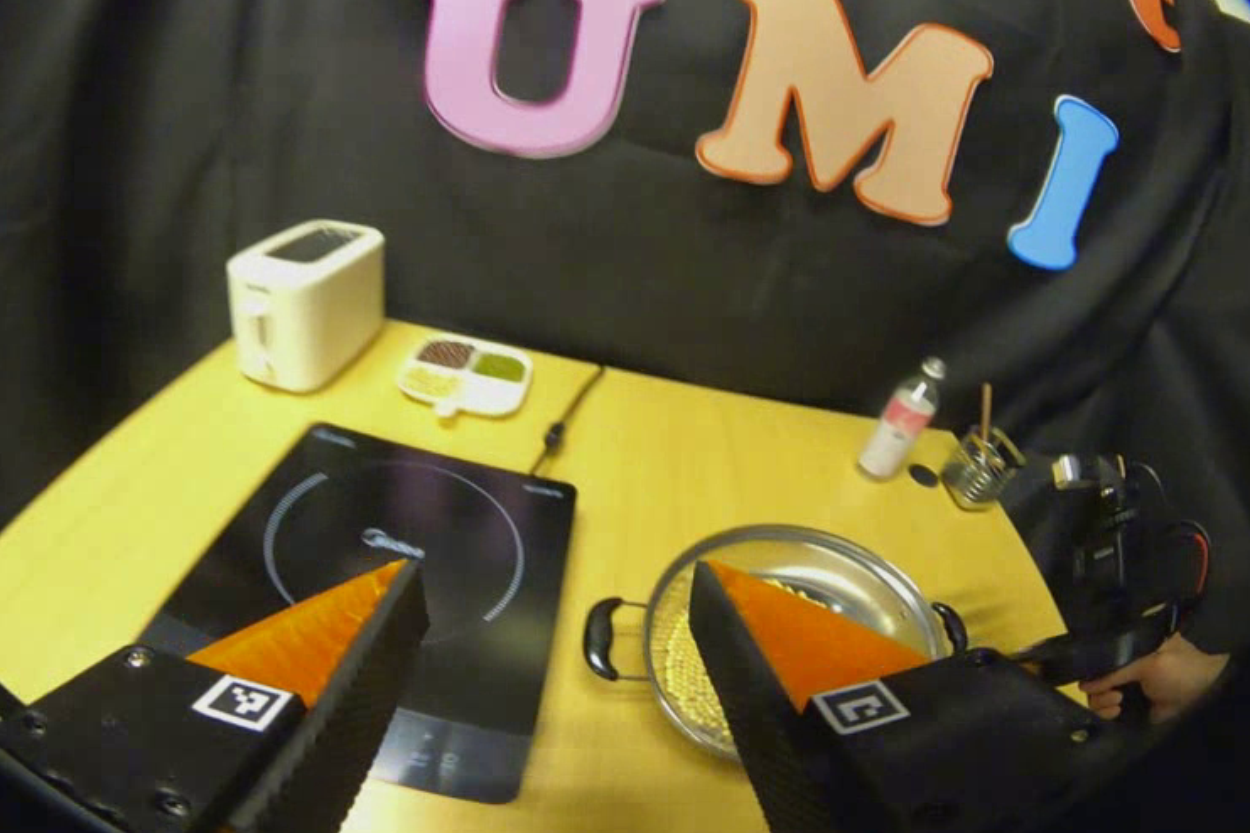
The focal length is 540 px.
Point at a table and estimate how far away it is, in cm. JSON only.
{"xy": [729, 466], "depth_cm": 59.3}
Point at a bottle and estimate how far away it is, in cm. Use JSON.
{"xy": [901, 419], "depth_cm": 54.9}
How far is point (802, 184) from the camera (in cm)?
56.9
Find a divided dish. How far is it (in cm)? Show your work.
Location: (464, 375)
Opposite edges: (398, 376), (530, 376)
Span in pixels = 530 − 398 = 132 px
True span ≈ 16.5 cm
Distance from the camera = focal length × true span ÷ span in pixels = 540 × 16.5 ÷ 132 = 67.5 cm
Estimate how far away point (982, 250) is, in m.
0.56
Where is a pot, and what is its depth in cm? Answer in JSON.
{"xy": [871, 597], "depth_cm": 34.6}
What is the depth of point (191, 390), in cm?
53.3
